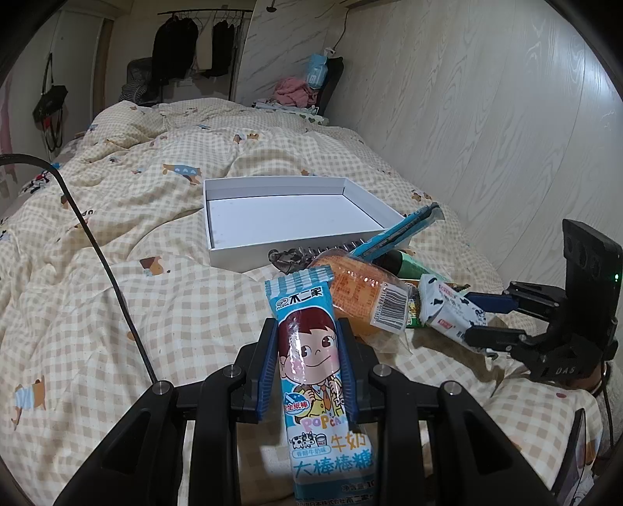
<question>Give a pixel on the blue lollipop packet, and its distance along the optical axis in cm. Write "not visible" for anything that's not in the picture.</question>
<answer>(315, 374), 9.6 centimetres</answer>
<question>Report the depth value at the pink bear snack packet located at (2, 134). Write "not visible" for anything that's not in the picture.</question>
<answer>not visible</answer>
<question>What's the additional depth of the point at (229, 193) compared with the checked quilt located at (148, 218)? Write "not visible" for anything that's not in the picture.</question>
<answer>The point at (229, 193) is more remote from the camera than the checked quilt located at (148, 218) by 10.5 centimetres.</answer>
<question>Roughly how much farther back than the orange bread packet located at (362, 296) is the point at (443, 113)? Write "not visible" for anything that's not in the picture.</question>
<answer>With the orange bread packet located at (362, 296) set to zero depth, the point at (443, 113) sits at 50.2 centimetres.</answer>
